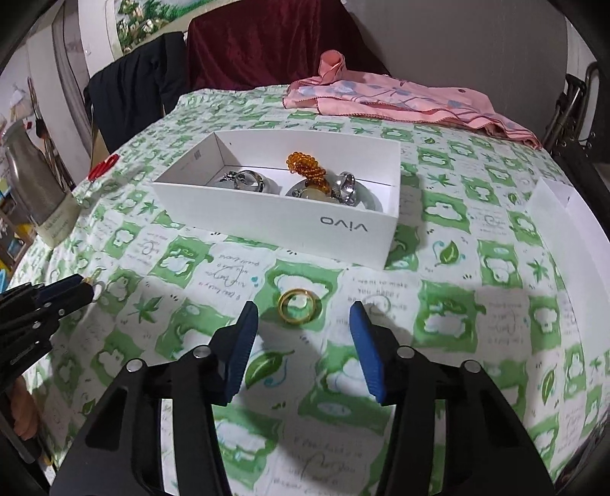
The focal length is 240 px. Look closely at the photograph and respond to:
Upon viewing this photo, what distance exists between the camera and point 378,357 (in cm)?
7.2

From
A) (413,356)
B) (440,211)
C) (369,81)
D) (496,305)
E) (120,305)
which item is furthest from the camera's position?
(369,81)

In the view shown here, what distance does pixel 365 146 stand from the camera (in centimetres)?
17.5

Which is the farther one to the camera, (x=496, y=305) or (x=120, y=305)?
(x=120, y=305)

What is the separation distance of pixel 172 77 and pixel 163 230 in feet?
2.588

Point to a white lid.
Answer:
(561, 221)

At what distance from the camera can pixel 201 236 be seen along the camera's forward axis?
6.97 inches

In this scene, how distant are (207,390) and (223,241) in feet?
0.413

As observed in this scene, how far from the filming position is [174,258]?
0.164 meters

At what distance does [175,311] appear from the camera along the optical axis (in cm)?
13.4

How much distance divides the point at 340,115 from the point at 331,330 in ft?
1.034

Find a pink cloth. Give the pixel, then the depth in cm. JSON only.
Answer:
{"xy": [400, 99], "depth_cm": 32.7}

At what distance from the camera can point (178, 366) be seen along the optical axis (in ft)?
0.211

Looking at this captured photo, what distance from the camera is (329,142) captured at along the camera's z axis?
0.184 metres

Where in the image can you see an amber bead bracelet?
(305,164)

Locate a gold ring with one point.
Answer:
(297,305)

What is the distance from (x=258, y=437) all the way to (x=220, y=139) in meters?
0.255

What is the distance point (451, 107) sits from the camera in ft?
1.072

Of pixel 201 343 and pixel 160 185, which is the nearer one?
pixel 201 343

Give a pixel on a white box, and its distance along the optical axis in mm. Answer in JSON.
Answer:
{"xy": [275, 219], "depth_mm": 143}

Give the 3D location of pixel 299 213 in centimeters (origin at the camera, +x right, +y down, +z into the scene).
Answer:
(-0.2, -2.1, 13.1)

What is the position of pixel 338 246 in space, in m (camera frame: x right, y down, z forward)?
(0.022, -0.003, 0.141)
